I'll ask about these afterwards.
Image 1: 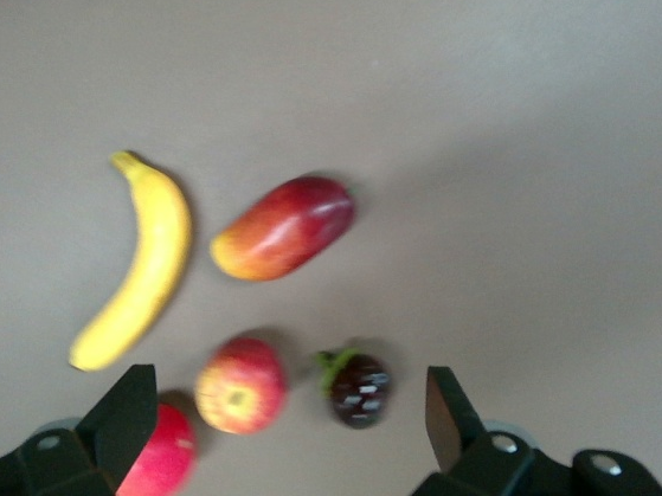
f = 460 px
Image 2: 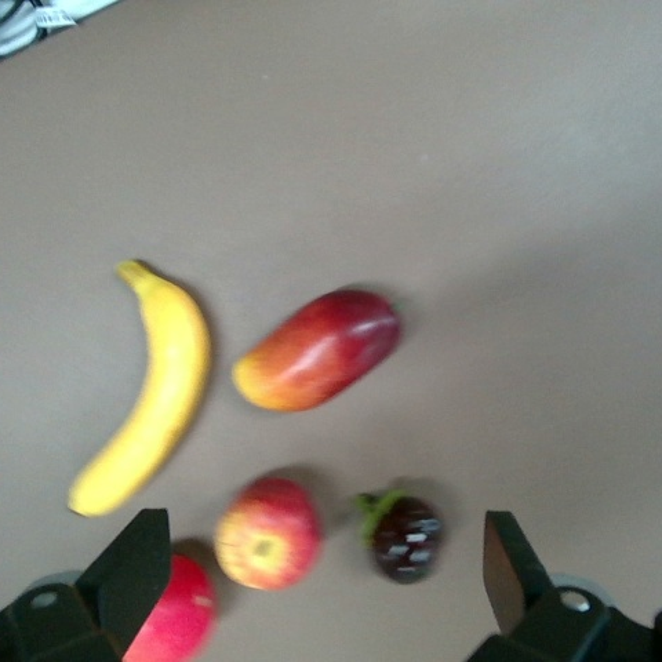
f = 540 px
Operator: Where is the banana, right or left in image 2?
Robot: left
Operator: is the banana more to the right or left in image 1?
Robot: left
